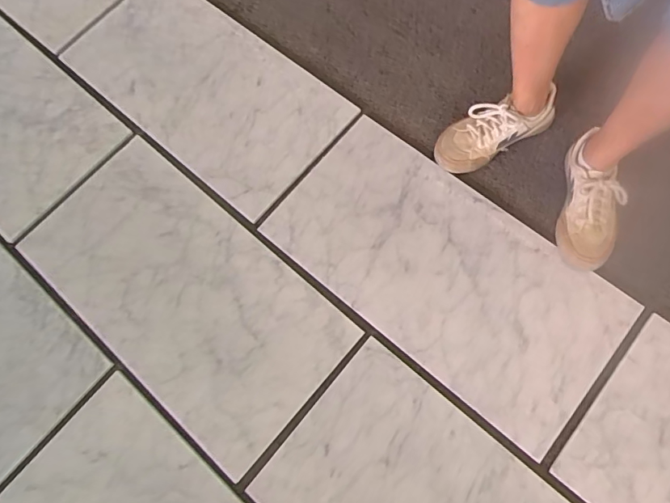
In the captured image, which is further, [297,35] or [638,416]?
[297,35]

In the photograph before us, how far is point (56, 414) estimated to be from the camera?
87.0 centimetres

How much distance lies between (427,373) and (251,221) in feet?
1.377

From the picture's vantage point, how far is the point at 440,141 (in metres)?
0.852

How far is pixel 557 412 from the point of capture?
2.305 ft

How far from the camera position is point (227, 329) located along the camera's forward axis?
84.0cm

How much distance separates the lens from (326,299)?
0.828 m

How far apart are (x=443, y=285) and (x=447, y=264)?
37 millimetres

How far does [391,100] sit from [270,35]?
30.2 cm

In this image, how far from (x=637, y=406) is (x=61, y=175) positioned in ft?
3.715

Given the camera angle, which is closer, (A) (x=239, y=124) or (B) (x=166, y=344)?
(B) (x=166, y=344)

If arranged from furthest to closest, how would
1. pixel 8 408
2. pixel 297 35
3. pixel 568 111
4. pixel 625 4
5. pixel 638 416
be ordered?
pixel 297 35
pixel 8 408
pixel 568 111
pixel 638 416
pixel 625 4

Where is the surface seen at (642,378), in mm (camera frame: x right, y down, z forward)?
(482, 198, 684)

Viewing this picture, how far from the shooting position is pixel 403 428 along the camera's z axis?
0.738m

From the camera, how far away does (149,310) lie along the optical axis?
0.885 m

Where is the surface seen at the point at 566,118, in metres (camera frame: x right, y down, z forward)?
(0.421, -0.242, 0.804)

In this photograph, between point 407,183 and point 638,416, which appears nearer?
point 638,416

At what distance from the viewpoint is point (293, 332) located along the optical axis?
821mm

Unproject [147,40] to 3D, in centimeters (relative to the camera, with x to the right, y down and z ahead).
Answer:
(-39.3, -44.9, 104.3)

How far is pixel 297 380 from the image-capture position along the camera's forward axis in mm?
797

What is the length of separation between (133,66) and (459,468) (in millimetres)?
1000

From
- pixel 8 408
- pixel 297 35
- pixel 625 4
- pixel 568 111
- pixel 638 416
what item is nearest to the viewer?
pixel 625 4

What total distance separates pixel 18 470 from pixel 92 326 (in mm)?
252
